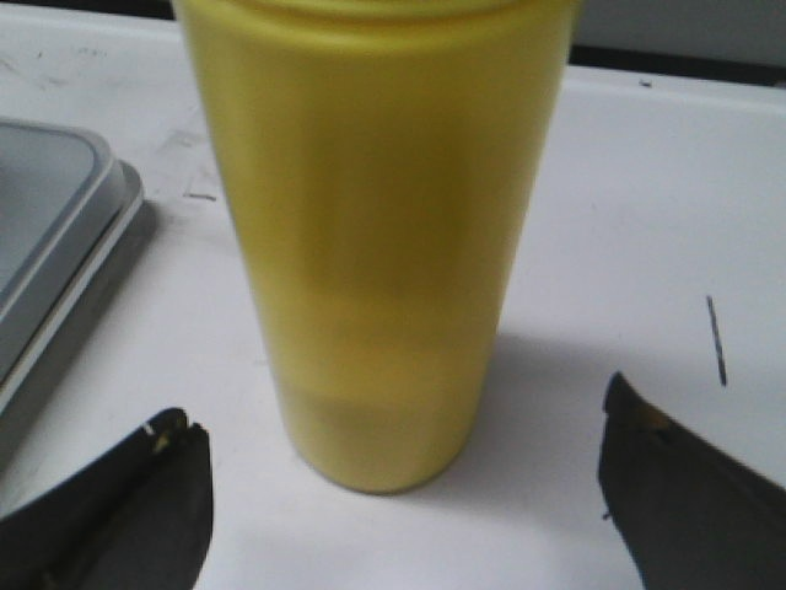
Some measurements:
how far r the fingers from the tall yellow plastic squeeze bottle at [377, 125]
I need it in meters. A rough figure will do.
0.06
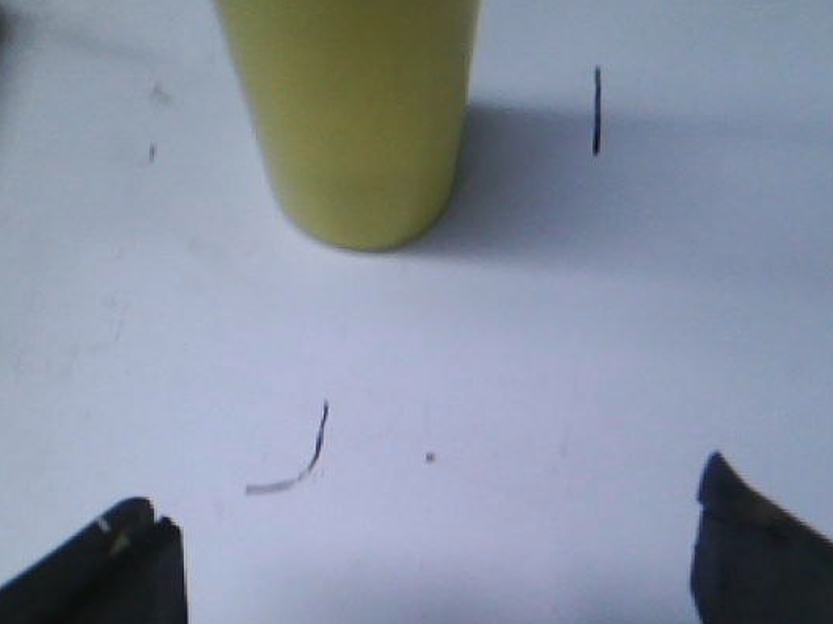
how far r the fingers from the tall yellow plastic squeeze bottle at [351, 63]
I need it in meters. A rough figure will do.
0.11
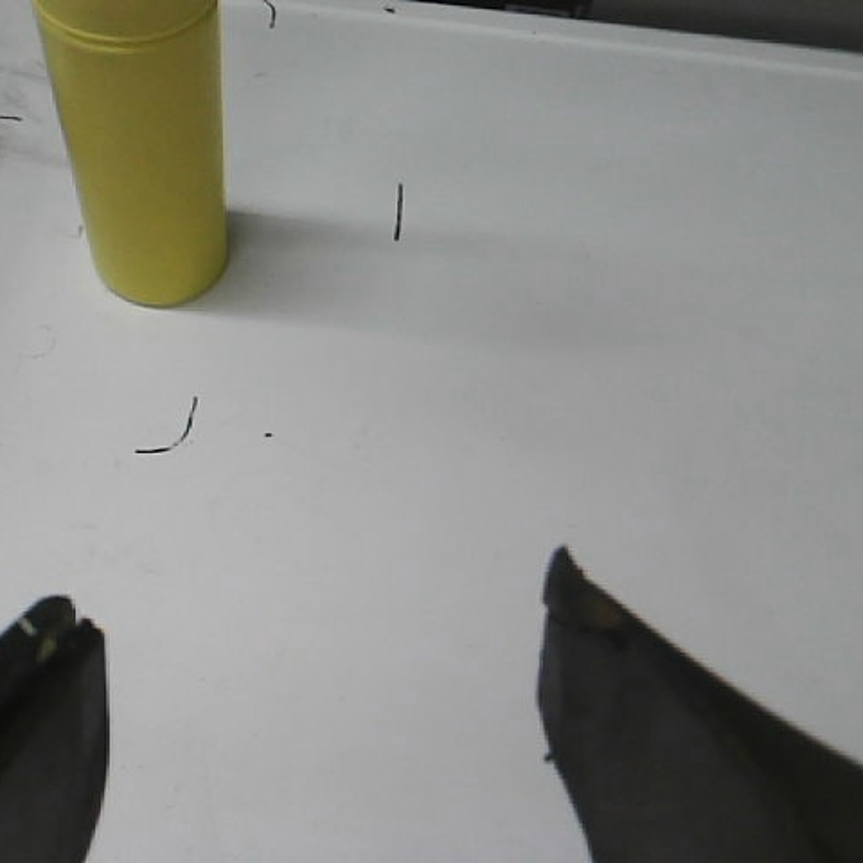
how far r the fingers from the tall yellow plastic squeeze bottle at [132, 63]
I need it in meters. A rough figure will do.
0.24
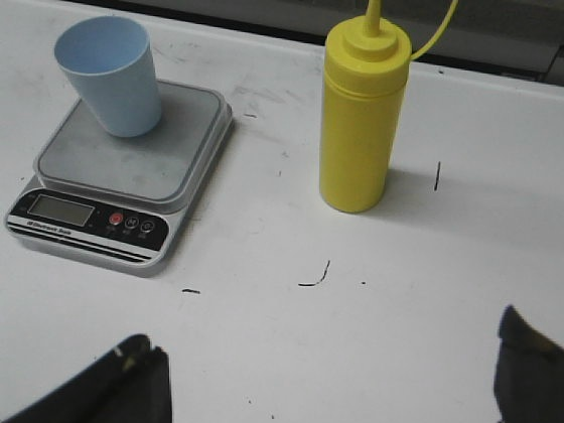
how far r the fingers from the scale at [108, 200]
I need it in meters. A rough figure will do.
0.39
